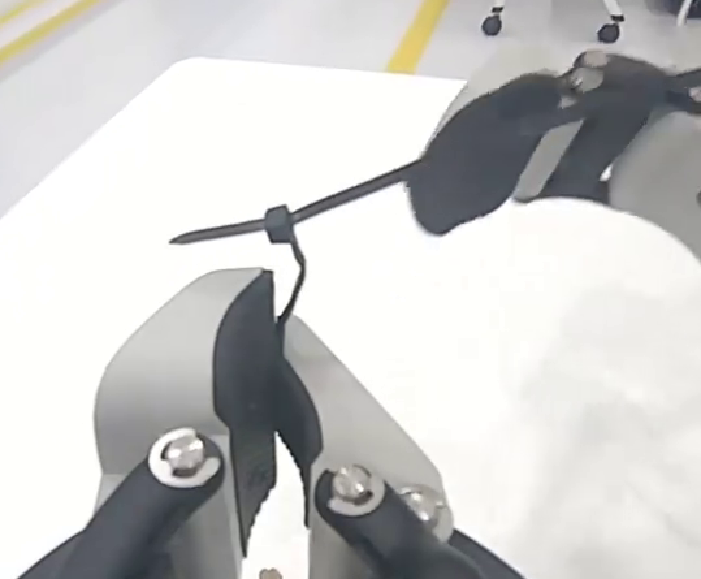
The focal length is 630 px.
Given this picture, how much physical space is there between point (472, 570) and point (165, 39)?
8.696ft

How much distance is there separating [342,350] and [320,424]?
31.0cm

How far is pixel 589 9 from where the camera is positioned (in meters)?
2.440

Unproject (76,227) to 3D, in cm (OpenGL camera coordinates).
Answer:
(-23.6, 5.5, -51.3)

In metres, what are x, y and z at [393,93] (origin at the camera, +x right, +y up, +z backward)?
(0.044, 0.207, -0.678)

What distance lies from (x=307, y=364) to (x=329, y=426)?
1.7 cm

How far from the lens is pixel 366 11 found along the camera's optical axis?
100.11 inches

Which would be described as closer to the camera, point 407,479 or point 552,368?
point 407,479

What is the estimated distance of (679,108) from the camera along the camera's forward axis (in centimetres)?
18.3

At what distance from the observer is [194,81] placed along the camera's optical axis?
0.715 meters

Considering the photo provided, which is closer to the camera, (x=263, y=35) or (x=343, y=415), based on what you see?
(x=343, y=415)

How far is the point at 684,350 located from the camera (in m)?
0.416

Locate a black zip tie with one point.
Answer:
(328, 203)

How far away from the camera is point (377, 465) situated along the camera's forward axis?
9.7 cm

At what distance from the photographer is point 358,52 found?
7.422ft

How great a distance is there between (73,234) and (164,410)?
466 millimetres

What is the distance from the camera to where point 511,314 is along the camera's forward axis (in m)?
0.440

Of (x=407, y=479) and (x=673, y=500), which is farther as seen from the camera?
(x=673, y=500)
